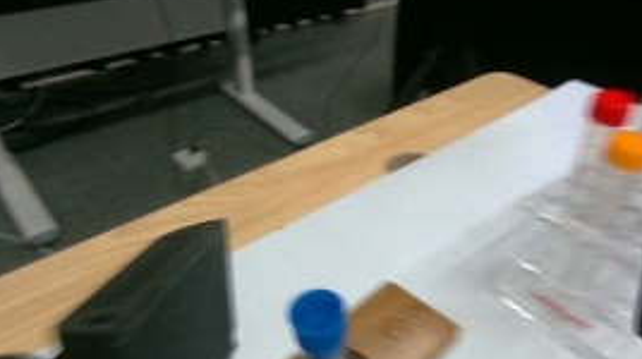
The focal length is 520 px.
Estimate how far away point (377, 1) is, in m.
2.70
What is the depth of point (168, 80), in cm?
191.2
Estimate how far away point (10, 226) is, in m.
1.27
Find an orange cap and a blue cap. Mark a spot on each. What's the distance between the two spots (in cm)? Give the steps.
Orange cap: pixel (633, 147), depth ≈ 23.2 cm
Blue cap: pixel (319, 307), depth ≈ 14.8 cm
Gap across the image ≈ 14.2 cm
Depth gap = 23.2 - 14.8 = 8.4 cm
Total distance = √(gap across the image² + depth gap²) = √(14.2² + 8.4²) = 16.5 cm
